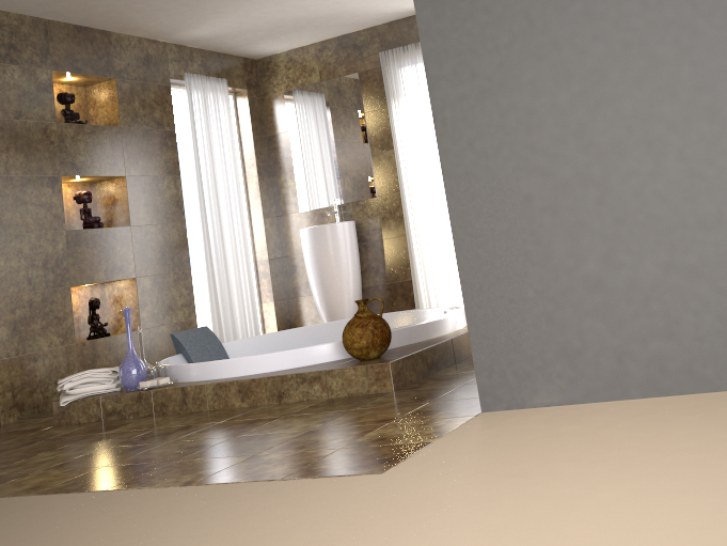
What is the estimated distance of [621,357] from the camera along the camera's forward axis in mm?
3061

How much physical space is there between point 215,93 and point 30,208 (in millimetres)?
2139

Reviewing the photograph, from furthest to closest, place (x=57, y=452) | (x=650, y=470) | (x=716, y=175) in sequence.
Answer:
(x=57, y=452)
(x=716, y=175)
(x=650, y=470)

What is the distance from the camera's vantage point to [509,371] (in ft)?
10.7

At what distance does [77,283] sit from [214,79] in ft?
7.26

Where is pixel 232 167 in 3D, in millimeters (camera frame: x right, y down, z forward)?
(-1092, -876, 7758)

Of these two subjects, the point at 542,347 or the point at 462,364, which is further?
the point at 462,364

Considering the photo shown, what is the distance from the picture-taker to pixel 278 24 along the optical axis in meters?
7.15

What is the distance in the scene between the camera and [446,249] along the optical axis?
7464 mm

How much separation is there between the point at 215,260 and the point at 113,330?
960mm

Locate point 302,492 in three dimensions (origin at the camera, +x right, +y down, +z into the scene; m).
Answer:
(-0.16, 0.56, 2.66)

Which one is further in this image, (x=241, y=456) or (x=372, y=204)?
(x=372, y=204)

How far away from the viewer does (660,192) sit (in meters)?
2.94

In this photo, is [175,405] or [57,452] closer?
[57,452]

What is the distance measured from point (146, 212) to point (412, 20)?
103 inches

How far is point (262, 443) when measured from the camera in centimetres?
350

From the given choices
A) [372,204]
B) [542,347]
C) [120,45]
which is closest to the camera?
[542,347]

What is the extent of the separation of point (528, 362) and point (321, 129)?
5081mm

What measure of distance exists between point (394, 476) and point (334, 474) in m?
0.22

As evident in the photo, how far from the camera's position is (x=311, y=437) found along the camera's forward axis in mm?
3447

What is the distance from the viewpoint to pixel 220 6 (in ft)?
21.2

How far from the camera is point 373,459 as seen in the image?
288 cm

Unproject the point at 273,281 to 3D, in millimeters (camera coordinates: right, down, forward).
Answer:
(-759, 54, 8145)
